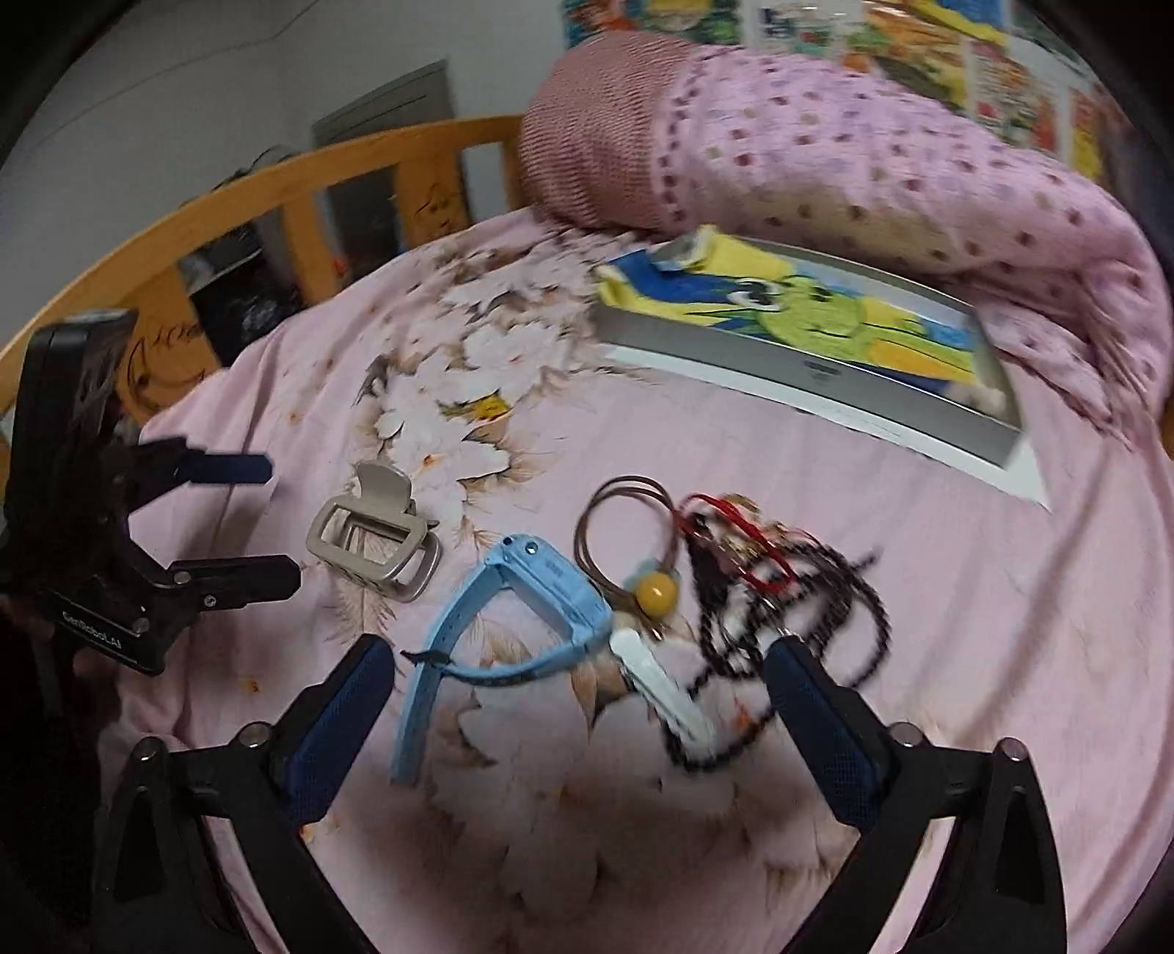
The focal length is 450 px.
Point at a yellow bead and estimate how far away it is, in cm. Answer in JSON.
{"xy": [658, 588], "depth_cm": 18.0}
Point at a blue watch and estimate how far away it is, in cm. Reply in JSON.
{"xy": [523, 564], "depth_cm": 17.0}
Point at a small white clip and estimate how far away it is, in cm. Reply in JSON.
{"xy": [654, 684], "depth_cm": 16.3}
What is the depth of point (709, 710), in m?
0.156
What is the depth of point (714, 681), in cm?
16.3
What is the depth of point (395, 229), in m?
0.503
